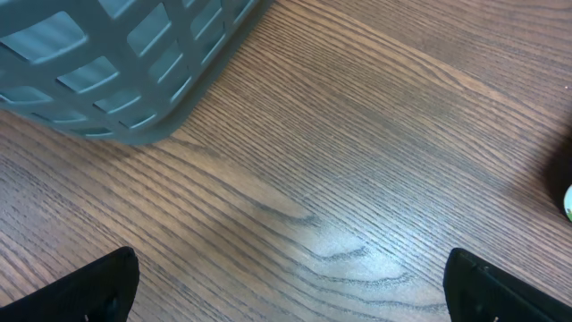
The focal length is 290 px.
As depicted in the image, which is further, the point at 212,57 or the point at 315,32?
the point at 315,32

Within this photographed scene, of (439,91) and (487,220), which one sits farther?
(439,91)

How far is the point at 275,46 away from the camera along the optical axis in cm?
23.7

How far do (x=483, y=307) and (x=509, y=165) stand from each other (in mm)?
178

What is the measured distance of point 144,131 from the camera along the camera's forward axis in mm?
185

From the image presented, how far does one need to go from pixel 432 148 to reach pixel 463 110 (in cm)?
4.2

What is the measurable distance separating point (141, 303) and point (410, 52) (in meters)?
0.266

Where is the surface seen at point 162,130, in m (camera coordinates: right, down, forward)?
(-0.086, -0.022, 0.198)

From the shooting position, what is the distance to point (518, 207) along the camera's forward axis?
196mm

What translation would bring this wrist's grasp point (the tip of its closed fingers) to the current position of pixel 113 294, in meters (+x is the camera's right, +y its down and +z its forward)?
(-0.049, 0.005, -0.012)

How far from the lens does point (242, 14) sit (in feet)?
0.618

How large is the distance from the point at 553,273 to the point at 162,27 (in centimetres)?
26.7

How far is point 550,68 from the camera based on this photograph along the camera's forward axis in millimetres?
232

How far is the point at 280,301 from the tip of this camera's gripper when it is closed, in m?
0.097

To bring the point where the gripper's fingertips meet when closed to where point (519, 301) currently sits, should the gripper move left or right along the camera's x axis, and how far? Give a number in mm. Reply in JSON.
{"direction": "right", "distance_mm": 51}

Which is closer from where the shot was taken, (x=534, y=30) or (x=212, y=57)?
(x=212, y=57)

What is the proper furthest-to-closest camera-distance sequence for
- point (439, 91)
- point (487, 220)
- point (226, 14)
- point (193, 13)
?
point (439, 91)
point (487, 220)
point (226, 14)
point (193, 13)

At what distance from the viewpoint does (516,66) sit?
232 mm

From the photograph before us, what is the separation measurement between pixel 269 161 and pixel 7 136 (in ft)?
0.635

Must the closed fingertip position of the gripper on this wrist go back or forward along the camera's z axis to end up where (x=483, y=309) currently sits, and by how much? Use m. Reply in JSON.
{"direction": "back", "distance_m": 0.025}

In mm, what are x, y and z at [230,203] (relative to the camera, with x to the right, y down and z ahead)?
(-39, 28, 196)

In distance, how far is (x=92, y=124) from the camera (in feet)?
0.487

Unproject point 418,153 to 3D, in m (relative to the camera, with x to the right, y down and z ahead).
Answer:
(0.094, -0.006, 0.208)

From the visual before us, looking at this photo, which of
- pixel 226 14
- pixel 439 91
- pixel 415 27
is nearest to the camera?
pixel 226 14

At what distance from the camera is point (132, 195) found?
7.78 inches

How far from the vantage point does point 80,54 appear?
103 mm

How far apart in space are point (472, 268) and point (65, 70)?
0.147 meters
